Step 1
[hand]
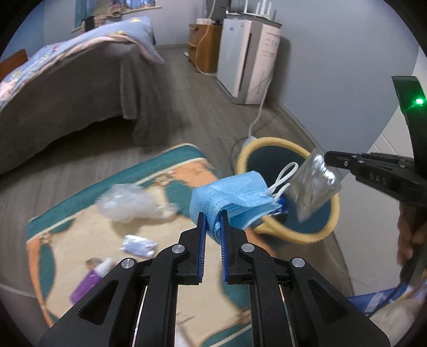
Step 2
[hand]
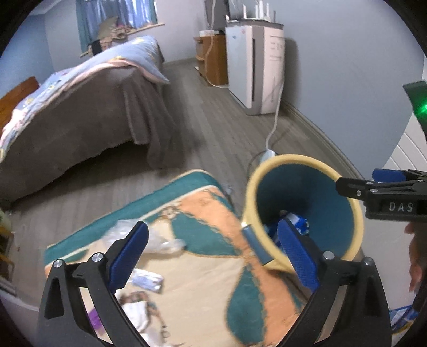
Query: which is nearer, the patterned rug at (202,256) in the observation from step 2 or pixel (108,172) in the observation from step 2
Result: The patterned rug at (202,256) in the observation from step 2 is closer.
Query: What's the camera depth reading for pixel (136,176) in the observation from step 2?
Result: Roughly 70.0cm.
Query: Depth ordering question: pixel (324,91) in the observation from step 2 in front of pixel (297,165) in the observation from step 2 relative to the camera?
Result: no
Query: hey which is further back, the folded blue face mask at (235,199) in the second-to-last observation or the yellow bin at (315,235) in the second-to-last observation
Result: the yellow bin
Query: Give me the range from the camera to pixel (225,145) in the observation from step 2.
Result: Around 78.5cm.
